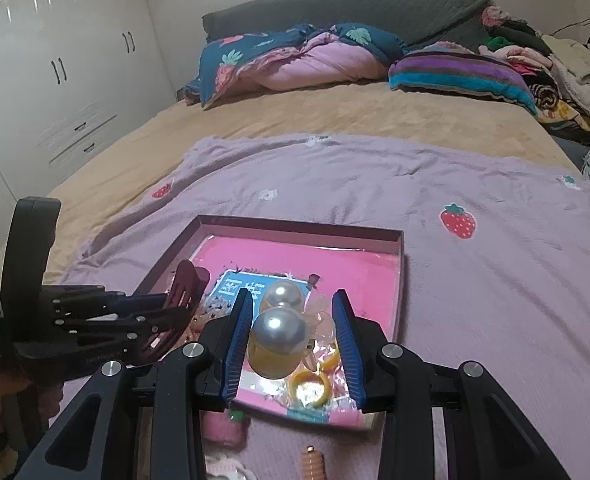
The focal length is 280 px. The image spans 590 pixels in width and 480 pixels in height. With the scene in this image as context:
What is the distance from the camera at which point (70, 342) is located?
112mm

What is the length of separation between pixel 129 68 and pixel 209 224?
8.352ft

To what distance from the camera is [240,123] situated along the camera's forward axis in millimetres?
886

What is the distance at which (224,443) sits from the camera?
199 mm

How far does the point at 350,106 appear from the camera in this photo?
2.664 ft

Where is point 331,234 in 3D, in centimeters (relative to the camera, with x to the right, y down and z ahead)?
(4.6, -0.7, 35.3)

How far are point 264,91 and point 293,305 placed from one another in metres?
1.303

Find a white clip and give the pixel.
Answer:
[228, 477]

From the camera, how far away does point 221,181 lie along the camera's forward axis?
0.538 metres

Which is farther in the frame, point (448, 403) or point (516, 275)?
point (516, 275)

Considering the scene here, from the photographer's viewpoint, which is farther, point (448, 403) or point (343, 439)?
point (343, 439)

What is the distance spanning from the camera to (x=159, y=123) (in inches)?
47.71

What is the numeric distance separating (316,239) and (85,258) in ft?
1.440

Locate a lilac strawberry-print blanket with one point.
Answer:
[497, 275]

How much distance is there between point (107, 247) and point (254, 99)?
966mm

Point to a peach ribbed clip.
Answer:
[317,479]

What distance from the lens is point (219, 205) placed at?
475mm

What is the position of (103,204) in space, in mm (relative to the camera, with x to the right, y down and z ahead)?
(-542, -96, 645)

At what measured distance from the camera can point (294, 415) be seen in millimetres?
188

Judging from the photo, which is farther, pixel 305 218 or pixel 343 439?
pixel 305 218
